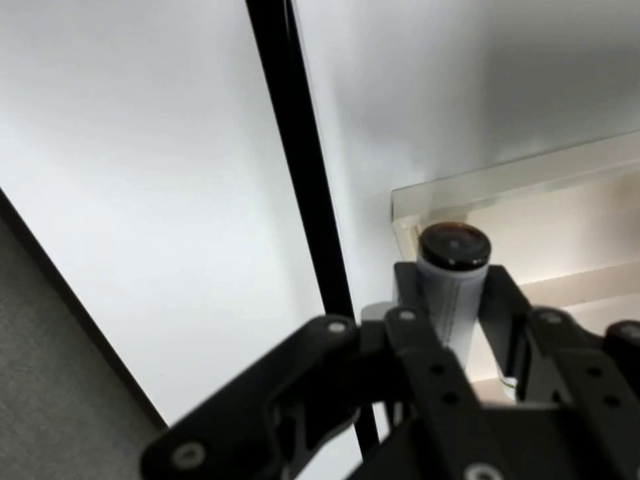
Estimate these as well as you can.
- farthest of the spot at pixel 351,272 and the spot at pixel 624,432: spot at pixel 351,272
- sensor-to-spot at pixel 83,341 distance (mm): 374
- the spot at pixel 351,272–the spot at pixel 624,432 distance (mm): 216
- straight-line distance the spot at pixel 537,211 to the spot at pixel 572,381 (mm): 176
